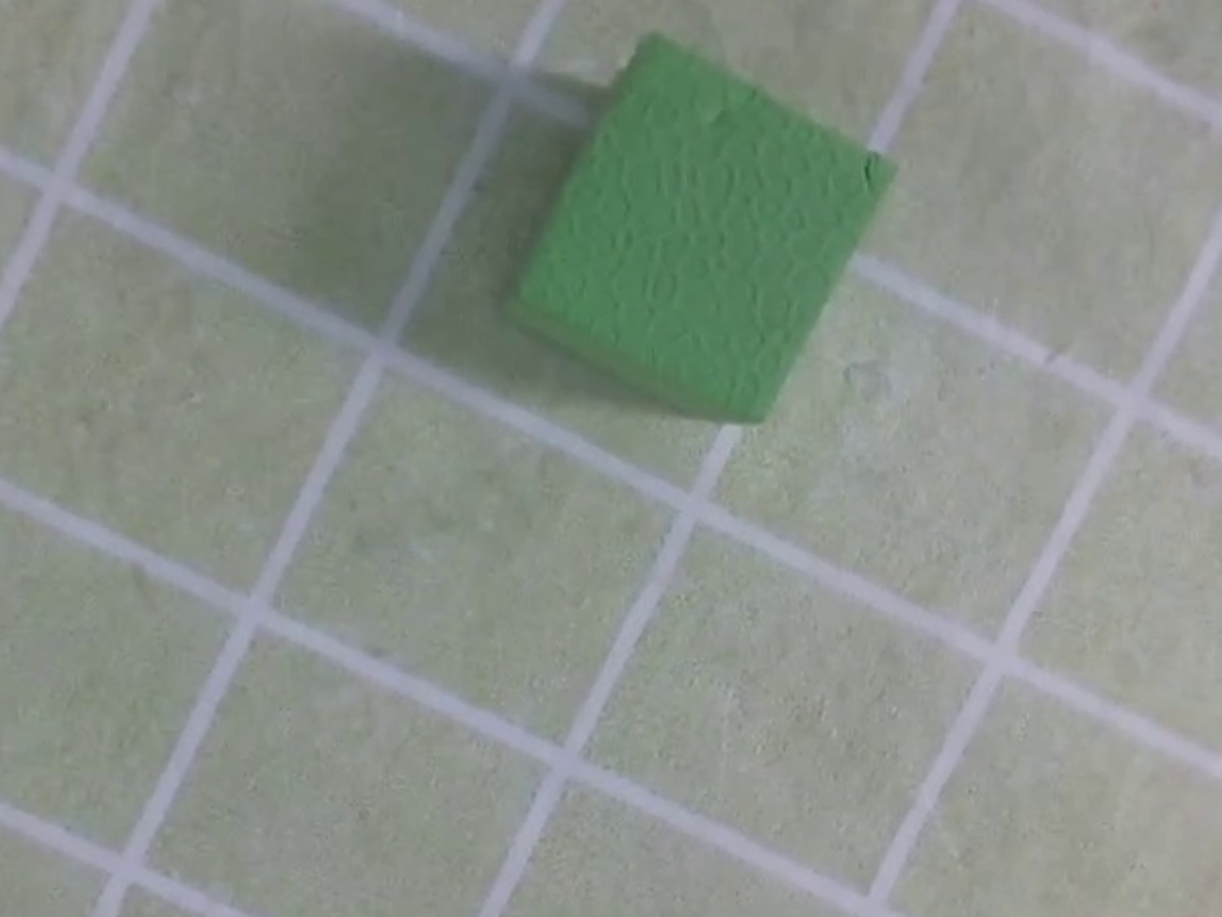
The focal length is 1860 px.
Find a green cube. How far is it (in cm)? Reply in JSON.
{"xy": [702, 226], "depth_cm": 22.4}
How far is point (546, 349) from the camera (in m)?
0.260
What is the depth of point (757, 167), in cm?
22.4
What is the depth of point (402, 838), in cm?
26.4
